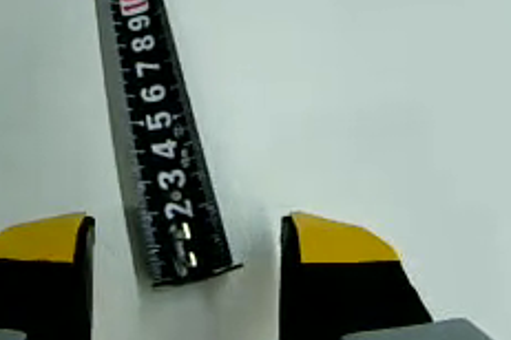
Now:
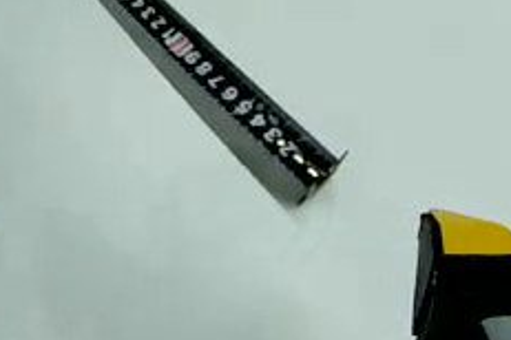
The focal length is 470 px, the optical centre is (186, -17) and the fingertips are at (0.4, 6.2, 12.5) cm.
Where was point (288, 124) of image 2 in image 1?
[198, 175]
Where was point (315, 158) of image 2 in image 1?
[206, 243]
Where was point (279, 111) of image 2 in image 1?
[198, 150]
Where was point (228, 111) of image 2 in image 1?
[133, 119]
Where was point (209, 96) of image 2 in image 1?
[124, 85]
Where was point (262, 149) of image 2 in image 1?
[142, 195]
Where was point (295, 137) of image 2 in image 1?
[197, 199]
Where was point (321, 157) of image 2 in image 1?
[213, 247]
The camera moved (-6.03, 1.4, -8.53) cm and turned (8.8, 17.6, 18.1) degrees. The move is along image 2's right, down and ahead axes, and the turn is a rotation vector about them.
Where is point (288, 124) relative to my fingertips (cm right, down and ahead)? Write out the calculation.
Same point in image 1: (198, 175)
Lens distortion: significant, but it mostly cancels in the depth
Corrected for the turn = (198, 175) rotated by (-8.8, -17.6, -18.1) degrees = (126, 279)
Parallax in x = 126 − 288 = -162 px
Pixels from centre = 126 − 186 = -60 px
Depth = (focal length × move right − pixels from centre × move ahead) / parallax = (470 × (-6.03) − (-60) × (-8.53)) / (-162) = (-2834.1 − 511.8) / (-162) = -3345.9 / (-162) = 20.7 cm
Right of the camera ≈ 4.7 cm
Down from the camera ≈ 6.5 cm
Offset = (right, down, depth) − fingertips = (4.7, 6.5, 20.7) − (0.4, 6.2, 12.5) = (4.3, 0.3, 8.2) cm
Between the fingers? no
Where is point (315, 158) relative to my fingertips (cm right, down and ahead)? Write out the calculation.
Same point in image 1: (206, 243)
Lens distortion: significant, but it mostly cancels in the depth
Corrected for the turn = (206, 243) rotated by (-8.8, -17.6, -18.1) degrees = (159, 350)
Parallax in y = 350 − 158 = 192 px
Pixels from centre = 350 − (-17) = 367 px
Depth = (focal length × move down − pixels from centre × move ahead) / parallax = (470 × 1.4 − 367 × (-8.53)) / 192 = (658 − (-3130.51)) / 192 = 3788.51 / 192 = 19.7 cm
Right of the camera ≈ 5.9 cm
Down from the camera ≈ 8.0 cm
Offset = (right, down, depth) − fingertips = (5.9, 8.0, 19.7) − (0.4, 6.2, 12.5) = (5.5, 1.8, 7.2) cm
Between the fingers? no
